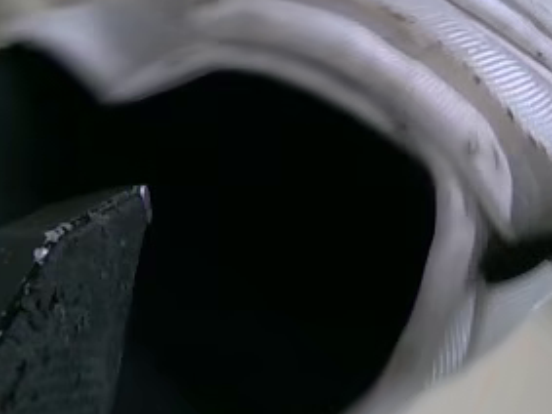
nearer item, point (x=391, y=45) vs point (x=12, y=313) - Point (x=12, y=313).
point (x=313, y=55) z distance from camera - 116 mm.
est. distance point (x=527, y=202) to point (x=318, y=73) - 36 mm.
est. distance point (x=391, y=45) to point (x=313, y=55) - 12 mm.
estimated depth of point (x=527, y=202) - 110 mm.
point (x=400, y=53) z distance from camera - 113 mm.
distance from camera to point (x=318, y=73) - 116 mm.
